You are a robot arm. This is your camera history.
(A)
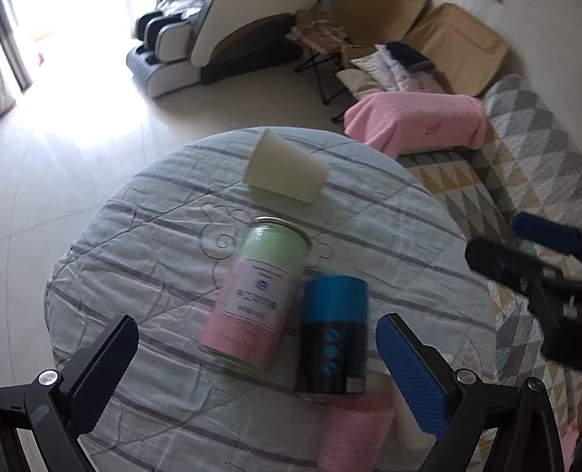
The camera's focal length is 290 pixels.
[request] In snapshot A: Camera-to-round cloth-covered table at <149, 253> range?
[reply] approximately 29.0cm
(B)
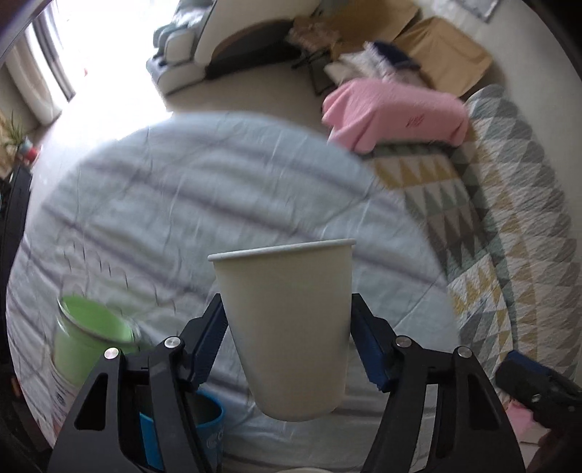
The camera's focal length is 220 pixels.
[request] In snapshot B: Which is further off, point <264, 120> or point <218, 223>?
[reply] point <264, 120>
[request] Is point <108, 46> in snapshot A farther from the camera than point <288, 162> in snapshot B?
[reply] yes
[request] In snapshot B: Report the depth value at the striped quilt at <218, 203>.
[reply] approximately 17.2cm
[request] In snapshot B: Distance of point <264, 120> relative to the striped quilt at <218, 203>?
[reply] approximately 10.8cm
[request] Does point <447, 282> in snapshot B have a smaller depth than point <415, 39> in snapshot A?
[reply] yes
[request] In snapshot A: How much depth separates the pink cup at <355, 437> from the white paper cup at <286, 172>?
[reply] approximately 11.7cm
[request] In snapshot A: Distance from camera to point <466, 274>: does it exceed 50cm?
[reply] no
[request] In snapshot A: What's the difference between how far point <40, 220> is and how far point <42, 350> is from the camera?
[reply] approximately 23.1cm
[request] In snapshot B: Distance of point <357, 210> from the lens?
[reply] approximately 18.8cm
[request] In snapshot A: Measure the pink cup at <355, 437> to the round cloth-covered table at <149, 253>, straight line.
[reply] approximately 27.9cm
